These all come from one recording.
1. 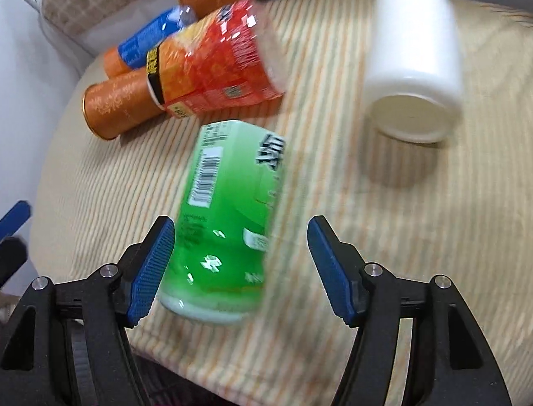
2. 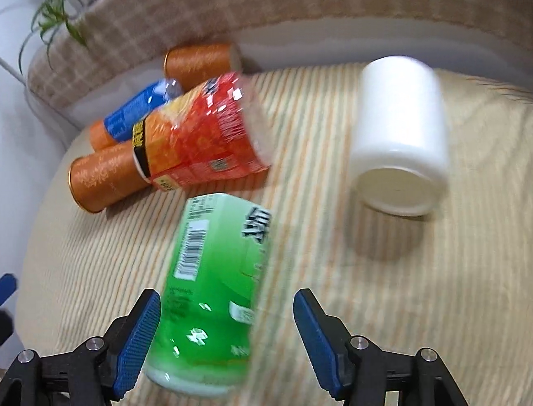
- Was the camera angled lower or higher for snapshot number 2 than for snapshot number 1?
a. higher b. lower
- a
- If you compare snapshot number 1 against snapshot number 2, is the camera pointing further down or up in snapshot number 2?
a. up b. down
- a
